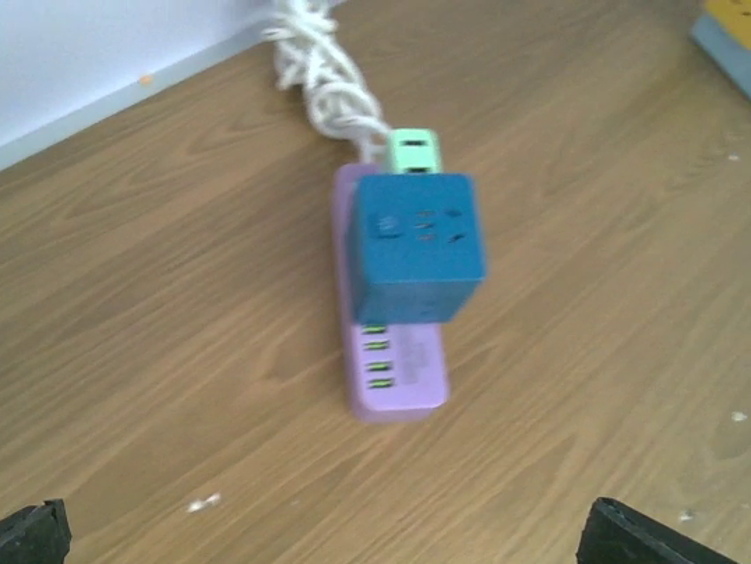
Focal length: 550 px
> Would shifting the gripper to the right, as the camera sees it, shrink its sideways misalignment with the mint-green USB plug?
yes
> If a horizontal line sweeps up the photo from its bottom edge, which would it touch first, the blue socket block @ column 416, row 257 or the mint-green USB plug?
the blue socket block
